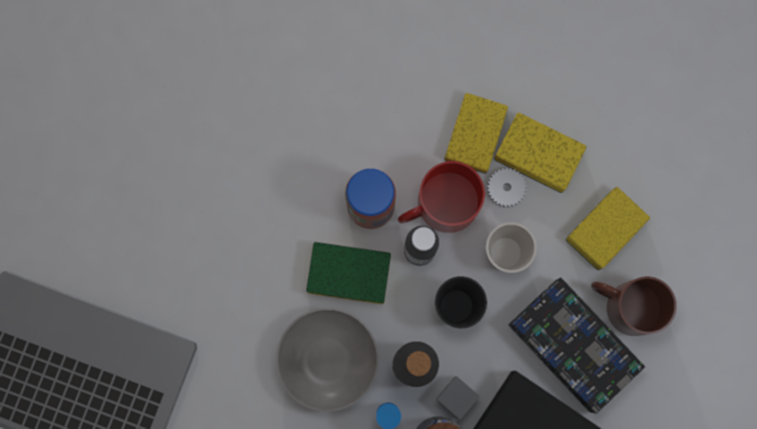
sensor-to-cylinder at <388, 416> distance: 1.6 metres
the sponge at <476, 132> distance to camera: 1.7 metres
direct distance the sponge at <476, 132>–the cylinder at <388, 416>: 0.4 metres
camera-to-jar at <370, 197> distance: 1.6 metres
estimated 3D distance, the jar at <370, 197> to the box at <577, 346>: 0.4 metres
depth reading for the point at <562, 409>: 1.7 metres
